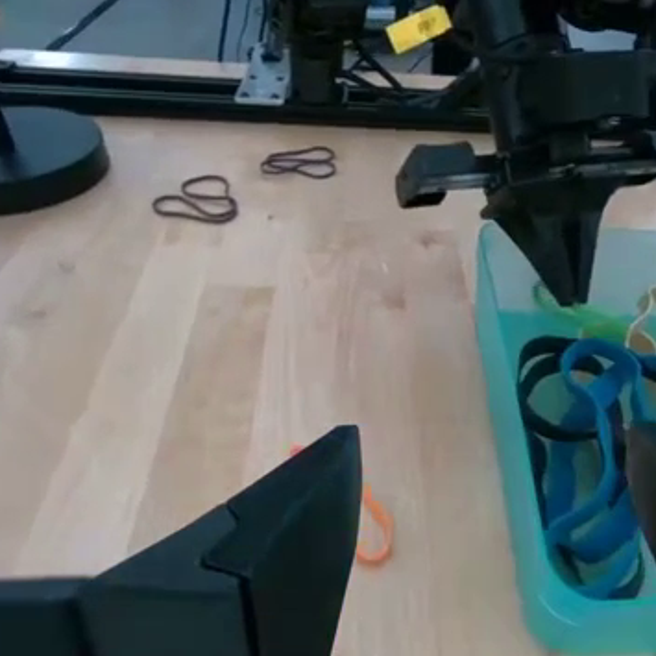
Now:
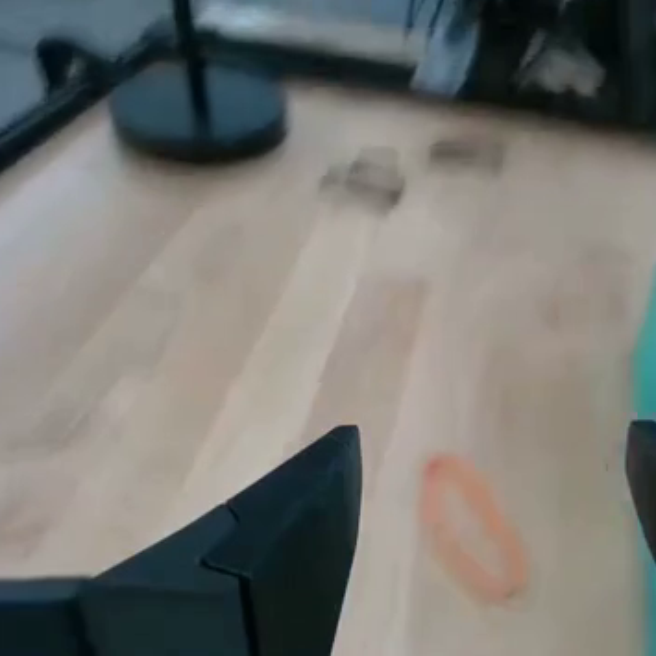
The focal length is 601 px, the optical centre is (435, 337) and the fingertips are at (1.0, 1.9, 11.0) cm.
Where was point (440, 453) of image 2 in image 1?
[302, 439]
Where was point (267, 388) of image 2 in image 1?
[115, 411]
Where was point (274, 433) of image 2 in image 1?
[129, 453]
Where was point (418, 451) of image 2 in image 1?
[279, 441]
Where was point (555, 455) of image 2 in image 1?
[413, 424]
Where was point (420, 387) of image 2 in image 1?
[275, 383]
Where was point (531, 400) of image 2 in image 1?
[385, 378]
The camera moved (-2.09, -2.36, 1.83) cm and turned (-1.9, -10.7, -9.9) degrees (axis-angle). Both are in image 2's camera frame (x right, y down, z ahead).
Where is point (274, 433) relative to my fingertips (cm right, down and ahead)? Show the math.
Match in image 1: (129, 453)
Lens distortion: small
With the camera's turn undone = (129, 453) rotated by (1.9, 10.7, 9.9) degrees = (248, 384)
Parallax in y = 384 − 433 = -49 px
Pixels from centre = 384 − 337 = 47 px
Depth = (focal length × move down − pixels from centre × move ahead) ÷ parallax = (601 × (-2.36) − 47 × 1.83) ÷ (-49) = (-1418.36 − 86.01) ÷ (-49) = -1504.37 ÷ (-49) = 30.7 cm
Right of the camera = (x − centre x) × depth ÷ focal length = (274 − 435) × 30.7 ÷ 601 = -8.2 cm
Down from the camera = (y − centre y) × depth ÷ focal length = (433 − 337) × 30.7 ÷ 601 = 4.9 cm
Offset = (right, down, depth) − fingertips = (-8.2, 4.9, 30.7) − (1.0, 1.9, 11.0) = (-9.2, 3.0, 19.7) cm
Between the fingers? no
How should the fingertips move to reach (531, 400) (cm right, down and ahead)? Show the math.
Match in image 1: (385, 378)
Lens distortion: small
With the camera's turn undone = (385, 378) rotated by (1.9, 10.7, 9.9) degrees = (492, 359)
Parallax in y = 359 − 400 = -41 px
Pixels from centre = 359 − 337 = 22 px
Depth = (focal length × move down − pixels from centre × move ahead) ÷ parallax = (601 × (-2.36) − 22 × 1.83) ÷ (-41) = (-1418.36 − 40.26) ÷ (-41) = -1458.62 ÷ (-41) = 35.6 cm
Right of the camera = (x − centre x) × depth ÷ focal length = (531 − 435) × 35.6 ÷ 601 = 5.7 cm
Down from the camera = (y − centre y) × depth ÷ focal length = (400 − 337) × 35.6 ÷ 601 = 3.7 cm
Offset = (right, down, depth) − fingertips = (5.7, 3.7, 35.6) − (1.0, 1.9, 11.0) = (4.7, 1.8, 24.6) cm
Between the fingers? no
